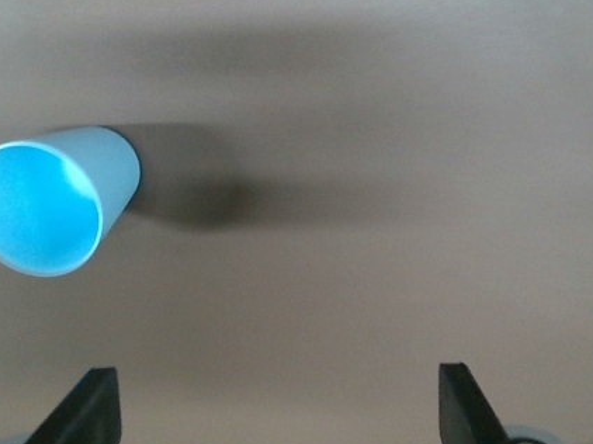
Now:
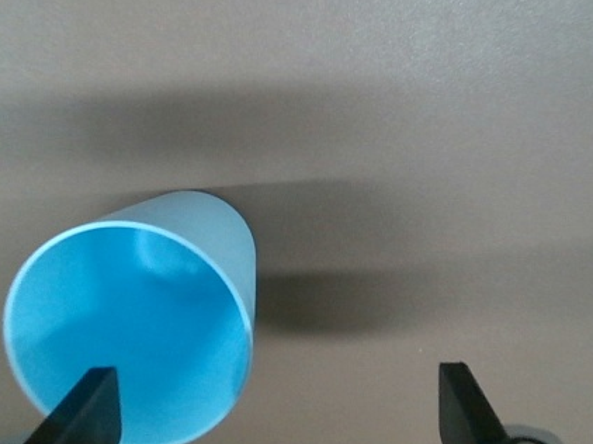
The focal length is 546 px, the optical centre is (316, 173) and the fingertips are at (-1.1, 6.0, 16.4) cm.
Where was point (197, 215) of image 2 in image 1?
[98, 147]
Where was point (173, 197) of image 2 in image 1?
[85, 130]
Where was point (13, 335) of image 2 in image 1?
out of view
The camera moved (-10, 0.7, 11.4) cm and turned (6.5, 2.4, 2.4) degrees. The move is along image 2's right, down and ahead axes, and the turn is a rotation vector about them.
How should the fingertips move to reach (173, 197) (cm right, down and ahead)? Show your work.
In image 1: (85, 130)
Lens distortion: small
Corrected for the turn = (85, 130) rotated by (-6.5, -2.4, -2.4) degrees = (58, 202)
Disparity in x = 58 - 173 = -115 px
Pixels from centre = 58 - 316 = -258 px
Depth = (focal length * move right - pixels from centre * move ahead) / disparity = (546 * (-10) - (-258) * 11.4) / (-115) = (-5460 - (-2941.2)) / (-115) = -2518.8 / (-115) = 21.9 cm
Right of the camera = (x - centre x) * depth / focal length = (173 - 316) * 21.9 / 546 = -5.7 cm
Down from the camera = (y - centre y) * depth / focal length = (197 - 173) * 21.9 / 546 = 1.0 cm
Offset = (right, down, depth) - fingertips = (-5.7, 1.0, 21.9) - (-1.1, 6.0, 16.4) = (-4.6, -5.0, 5.5) cm
Between the fingers? no
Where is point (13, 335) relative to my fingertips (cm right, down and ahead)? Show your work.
In image 1: out of view, so can't triangulate
Estimated depth ≈ 17.3 cm
Right of the camera = (x - centre x) * depth / focal length = (13 - 316) * 17.3 / 546 = -9.6 cm
Down from the camera = (y - centre y) * depth / focal length = (335 - 173) * 17.3 / 546 = 5.1 cm
Offset = (right, down, depth) - fingertips = (-9.6, 5.1, 17.3) - (-1.1, 6.0, 16.4) = (-8.5, -0.9, 0.9) cm
Between the fingers? no
